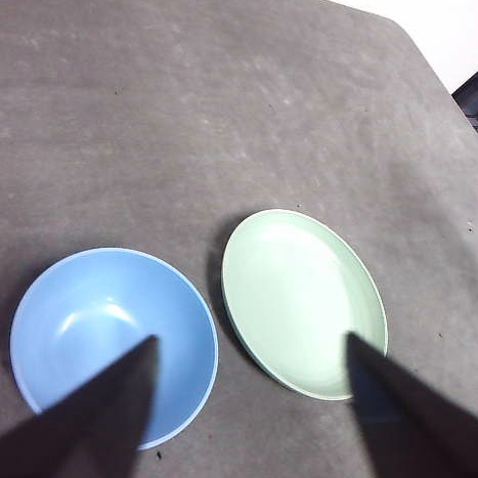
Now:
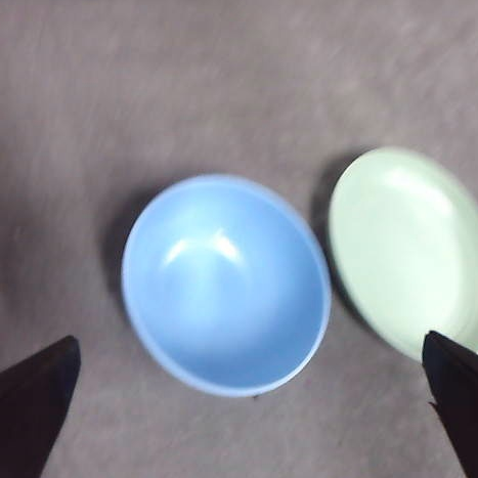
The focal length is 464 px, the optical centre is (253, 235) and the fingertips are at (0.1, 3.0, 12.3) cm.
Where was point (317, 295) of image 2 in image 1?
[208, 347]
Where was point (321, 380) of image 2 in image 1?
[224, 432]
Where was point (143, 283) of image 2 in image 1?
[36, 356]
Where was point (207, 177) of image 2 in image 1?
[99, 248]
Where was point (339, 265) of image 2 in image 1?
[234, 319]
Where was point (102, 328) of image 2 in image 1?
out of view
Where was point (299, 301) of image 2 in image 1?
[192, 355]
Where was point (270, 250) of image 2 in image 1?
[164, 310]
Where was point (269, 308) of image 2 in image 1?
[164, 365]
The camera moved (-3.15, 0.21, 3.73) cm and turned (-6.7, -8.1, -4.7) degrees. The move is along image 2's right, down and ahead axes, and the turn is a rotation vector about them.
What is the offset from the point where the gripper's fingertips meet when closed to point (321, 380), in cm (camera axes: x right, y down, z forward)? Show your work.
Same point in image 1: (224, 432)
Lens distortion: small
Corrected for the turn = (224, 432) rotated by (6.7, 8.1, 4.7) degrees = (276, 370)
Disparity in x = 276 − 321 = -45 px
Pixels from centre = 276 − 253 = 23 px
Depth = (focal length × move right − pixels from centre × move ahead) ÷ disparity = (464 × (-3.15) − 23 × 3.73) ÷ (-45) = (-1461.6 − 85.79) ÷ (-45) = -1547.39 ÷ (-45) = 34.4 cm
Right of the camera = (x − centre x) × depth ÷ focal length = (321 − 253) × 34.4 ÷ 464 = 5.0 cm
Down from the camera = (y − centre y) × depth ÷ focal length = (380 − 235) × 34.4 ÷ 464 = 10.8 cm
Offset = (right, down, depth) − fingertips = (5.0, 10.8, 34.4) − (0.1, 3.0, 12.3) = (4.9, 7.8, 22.1) cm
Would closing now pinch that exact spot? no
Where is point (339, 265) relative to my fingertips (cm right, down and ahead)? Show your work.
Same point in image 1: (234, 319)
Lens distortion: small
Corrected for the turn = (234, 319) rotated by (6.7, 8.1, 4.7) degrees = (295, 265)
Disparity in x = 295 − 339 = -44 px
Pixels from centre = 295 − 253 = 42 px
Depth = (focal length × move right − pixels from centre × move ahead) ÷ disparity = (464 × (-3.15) − 42 × 3.73) ÷ (-44) = (-1461.6 − 156.66) ÷ (-44) = -1618.26 ÷ (-44) = 36.8 cm
Right of the camera = (x − centre x) × depth ÷ focal length = (339 − 253) × 36.8 ÷ 464 = 6.8 cm
Down from the camera = (y − centre y) × depth ÷ focal length = (265 − 235) × 36.8 ÷ 464 = 2.4 cm
Offset = (right, down, depth) − fingertips = (6.8, 2.4, 36.8) − (0.1, 3.0, 12.3) = (6.7, -0.6, 24.5) cm
Would closing now pinch that exact spot? no
